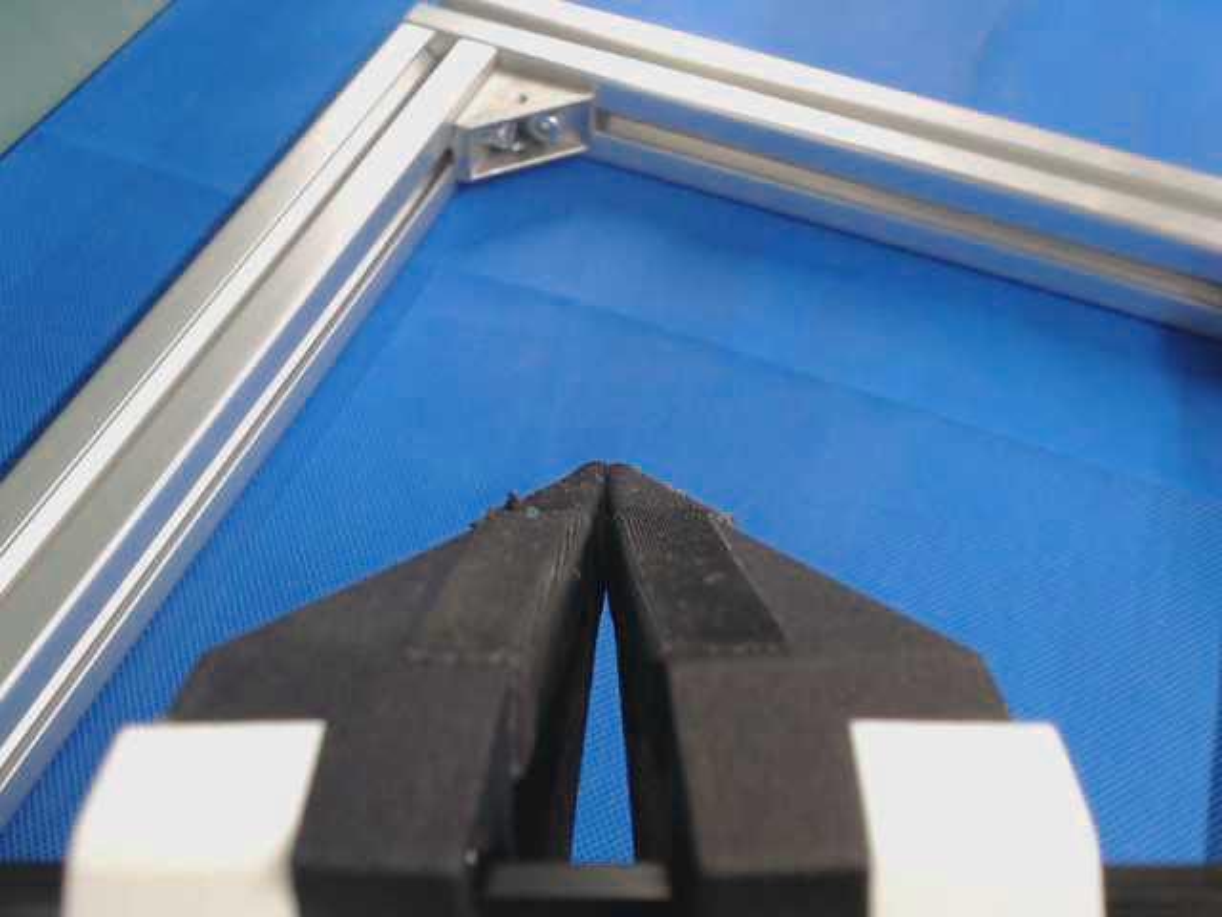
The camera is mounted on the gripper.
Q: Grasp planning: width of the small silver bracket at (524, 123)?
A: 0.040 meters.
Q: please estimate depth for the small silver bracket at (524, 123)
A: 0.344 meters.
